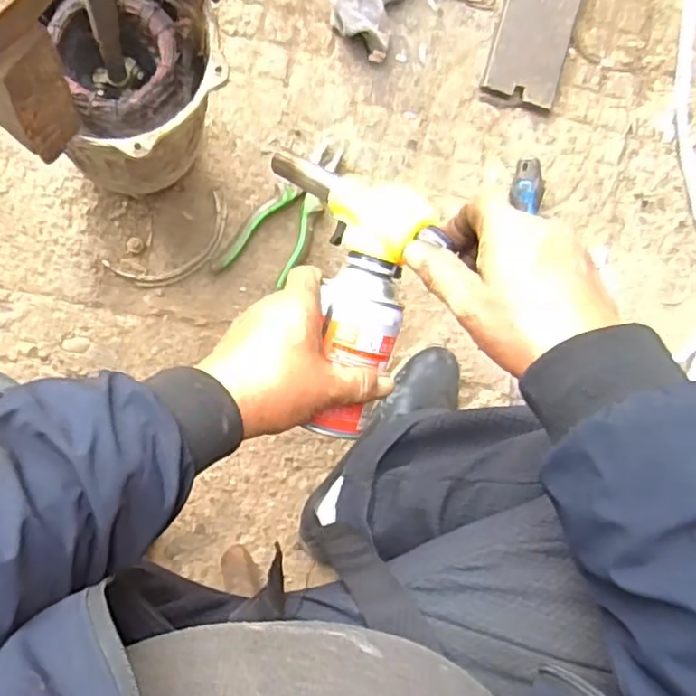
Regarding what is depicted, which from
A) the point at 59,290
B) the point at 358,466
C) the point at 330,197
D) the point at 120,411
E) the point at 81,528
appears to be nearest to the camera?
the point at 81,528

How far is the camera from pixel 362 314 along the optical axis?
0.443 metres

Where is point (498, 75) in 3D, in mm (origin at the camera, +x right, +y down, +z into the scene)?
(176, -322, 785)

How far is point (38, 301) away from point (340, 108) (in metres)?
0.400

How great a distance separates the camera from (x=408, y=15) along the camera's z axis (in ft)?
2.543

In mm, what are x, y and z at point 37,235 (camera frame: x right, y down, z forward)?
(-335, -121, 677)

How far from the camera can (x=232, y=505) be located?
70.4 cm

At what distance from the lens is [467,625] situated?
407mm

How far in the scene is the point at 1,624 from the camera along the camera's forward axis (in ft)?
0.779

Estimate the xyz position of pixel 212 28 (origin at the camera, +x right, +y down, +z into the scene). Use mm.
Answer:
(-105, -246, 495)

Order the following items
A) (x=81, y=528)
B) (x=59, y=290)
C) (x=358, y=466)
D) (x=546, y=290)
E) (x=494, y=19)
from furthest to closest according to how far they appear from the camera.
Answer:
(x=494, y=19) → (x=59, y=290) → (x=358, y=466) → (x=546, y=290) → (x=81, y=528)

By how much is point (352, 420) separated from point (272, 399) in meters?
0.100

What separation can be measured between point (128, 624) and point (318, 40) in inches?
26.06

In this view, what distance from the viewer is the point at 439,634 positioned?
407mm

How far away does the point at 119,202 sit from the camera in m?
0.703

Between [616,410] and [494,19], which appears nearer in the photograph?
[616,410]

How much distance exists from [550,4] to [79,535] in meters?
0.795

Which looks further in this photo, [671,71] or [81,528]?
[671,71]

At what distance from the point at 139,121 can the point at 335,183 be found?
6.93 inches

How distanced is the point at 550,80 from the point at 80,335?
616 millimetres

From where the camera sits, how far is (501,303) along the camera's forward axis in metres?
0.370

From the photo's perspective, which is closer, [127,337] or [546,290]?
[546,290]

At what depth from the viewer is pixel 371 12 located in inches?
29.15
